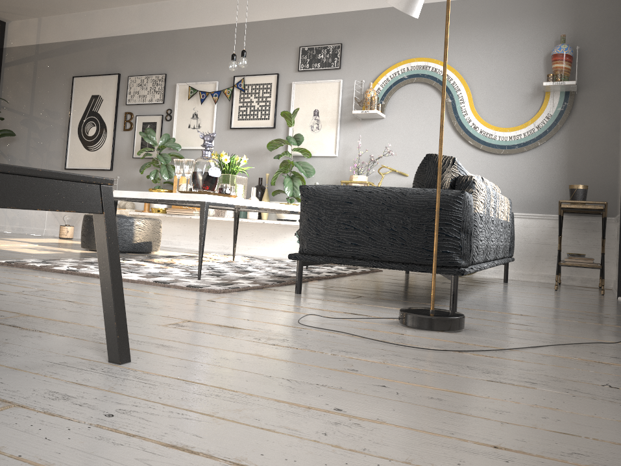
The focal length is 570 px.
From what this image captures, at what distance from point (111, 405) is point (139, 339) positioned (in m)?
0.61

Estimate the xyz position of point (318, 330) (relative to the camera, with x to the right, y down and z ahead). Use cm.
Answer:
(3, 34, 206)

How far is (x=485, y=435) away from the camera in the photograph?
109 centimetres

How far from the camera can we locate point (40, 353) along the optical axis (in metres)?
1.50

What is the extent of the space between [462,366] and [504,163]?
3927 millimetres

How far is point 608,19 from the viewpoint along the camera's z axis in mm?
4817

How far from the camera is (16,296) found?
2416 millimetres

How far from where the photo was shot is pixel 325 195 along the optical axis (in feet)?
9.67

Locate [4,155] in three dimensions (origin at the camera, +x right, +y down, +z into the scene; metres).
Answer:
(-4.30, -1.09, 8.08)

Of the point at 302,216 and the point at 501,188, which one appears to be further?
the point at 501,188

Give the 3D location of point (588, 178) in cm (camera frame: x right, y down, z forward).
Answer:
(239, -47, 489)

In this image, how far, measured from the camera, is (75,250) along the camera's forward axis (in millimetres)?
5237

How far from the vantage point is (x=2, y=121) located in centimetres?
812

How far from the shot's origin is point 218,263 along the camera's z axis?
14.9 feet

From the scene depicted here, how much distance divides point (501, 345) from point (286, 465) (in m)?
1.29

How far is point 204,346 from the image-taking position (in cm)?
169

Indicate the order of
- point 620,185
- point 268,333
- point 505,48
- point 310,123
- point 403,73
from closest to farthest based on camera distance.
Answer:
point 268,333 → point 620,185 → point 505,48 → point 403,73 → point 310,123

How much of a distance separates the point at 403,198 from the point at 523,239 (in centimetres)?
273

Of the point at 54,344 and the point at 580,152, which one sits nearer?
the point at 54,344

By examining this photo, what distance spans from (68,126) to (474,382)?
726 cm

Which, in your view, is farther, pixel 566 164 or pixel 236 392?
pixel 566 164

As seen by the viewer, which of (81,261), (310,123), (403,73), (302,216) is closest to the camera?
(302,216)

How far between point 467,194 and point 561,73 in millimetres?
2783
